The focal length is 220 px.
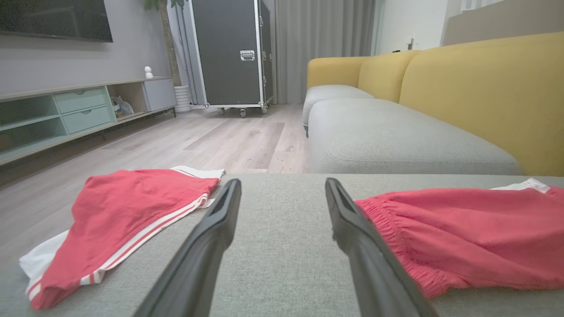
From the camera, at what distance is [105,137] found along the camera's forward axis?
6.734 ft

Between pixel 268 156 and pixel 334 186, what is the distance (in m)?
1.431

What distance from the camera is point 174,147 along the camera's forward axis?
1.755 meters

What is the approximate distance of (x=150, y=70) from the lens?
2561 mm

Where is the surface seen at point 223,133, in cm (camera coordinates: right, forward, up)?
(-55.9, 205.9, 33.1)

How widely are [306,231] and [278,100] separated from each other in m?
3.616

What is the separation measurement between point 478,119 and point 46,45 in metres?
2.857

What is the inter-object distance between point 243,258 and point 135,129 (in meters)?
2.612

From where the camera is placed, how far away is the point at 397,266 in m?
0.062

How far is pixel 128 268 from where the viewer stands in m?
0.228

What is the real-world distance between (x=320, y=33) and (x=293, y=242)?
145.68 inches

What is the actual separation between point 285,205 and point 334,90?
197.7 cm

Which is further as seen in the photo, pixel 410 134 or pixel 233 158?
pixel 233 158

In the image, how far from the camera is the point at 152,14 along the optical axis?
276.8cm

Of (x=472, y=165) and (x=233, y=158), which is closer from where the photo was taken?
(x=472, y=165)

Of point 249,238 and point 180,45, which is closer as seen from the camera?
point 249,238

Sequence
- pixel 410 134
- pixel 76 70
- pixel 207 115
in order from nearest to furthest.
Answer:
pixel 410 134
pixel 76 70
pixel 207 115

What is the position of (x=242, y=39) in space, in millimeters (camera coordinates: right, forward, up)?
(-428, 2307, 1397)

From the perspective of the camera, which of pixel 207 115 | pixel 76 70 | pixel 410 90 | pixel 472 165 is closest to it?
pixel 472 165

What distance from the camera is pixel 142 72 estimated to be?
8.692 ft

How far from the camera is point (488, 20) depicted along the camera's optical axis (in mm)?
1094

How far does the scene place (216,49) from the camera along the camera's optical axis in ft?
7.787

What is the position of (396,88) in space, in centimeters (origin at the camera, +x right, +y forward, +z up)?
(82.4, 153.8, 57.9)
